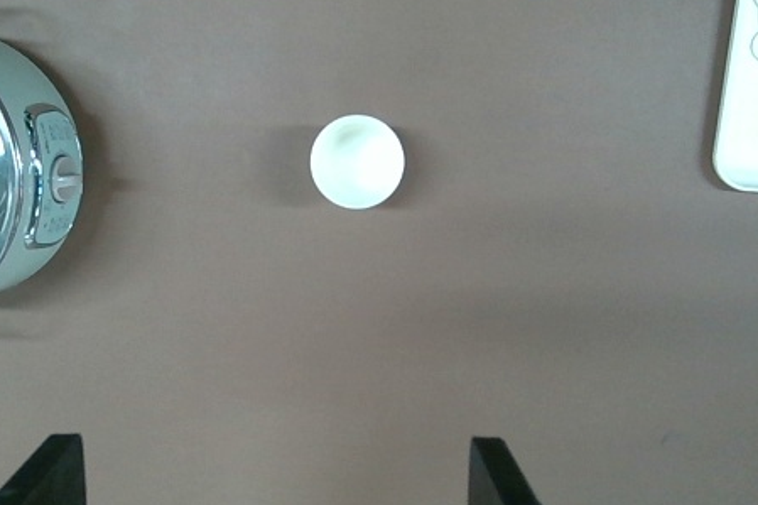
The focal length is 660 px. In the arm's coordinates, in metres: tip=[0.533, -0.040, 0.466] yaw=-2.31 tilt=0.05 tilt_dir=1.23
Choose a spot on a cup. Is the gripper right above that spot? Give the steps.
Cup: at (358, 159)
Going straight down, the gripper lands at: (331, 236)
Offset right in the picture ≈ 0.026 m
Offset up in the picture ≈ 0.074 m
Picture right, in the arm's axes = (cos(yaw), sin(yaw)) = (cos(-2.31), sin(-2.31)) = (-0.674, -0.739)
Picture up, in the arm's axes = (-sin(yaw), cos(yaw)) = (0.739, -0.674)
Move = offset right × picture right + offset up × picture up = 0.026 × (-0.674, -0.739) + 0.074 × (0.739, -0.674) = (0.037, -0.069) m
New position = tip + move = (0.533, -0.040) + (0.037, -0.069) = (0.570, -0.109) m
Length of the move = √(0.037² + (-0.069)²) = 0.078 m
Lined up (within 0.02 m)? 0.078 ≥ 0.02, so no
